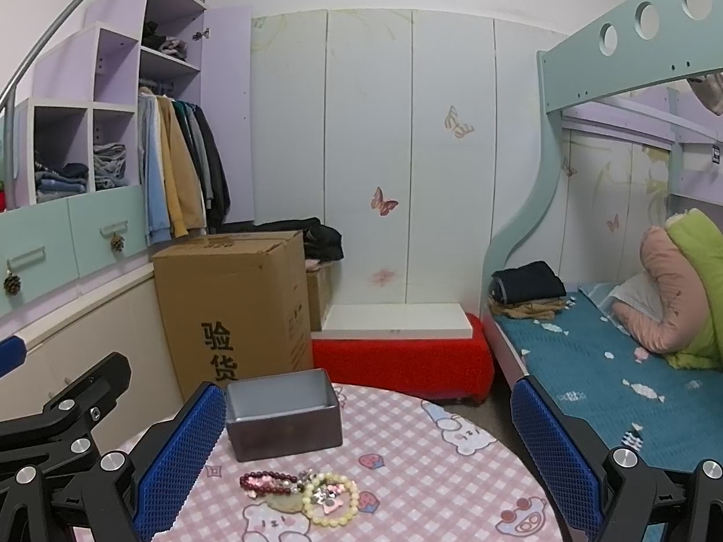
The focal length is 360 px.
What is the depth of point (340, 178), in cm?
161.5
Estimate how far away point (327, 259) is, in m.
1.535
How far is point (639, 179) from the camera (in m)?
1.448
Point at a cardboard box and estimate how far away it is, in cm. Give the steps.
Location: (320, 279)
Opposite edges: (320, 267), (320, 330)
Size in the image = 330 - 267 = 63 px
Physical size: about 26.1 cm
Distance = focal length * physical size / size in the image = 360 * 26.1 / 63 = 149.1 cm
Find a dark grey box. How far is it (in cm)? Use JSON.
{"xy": [256, 421], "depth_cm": 39.0}
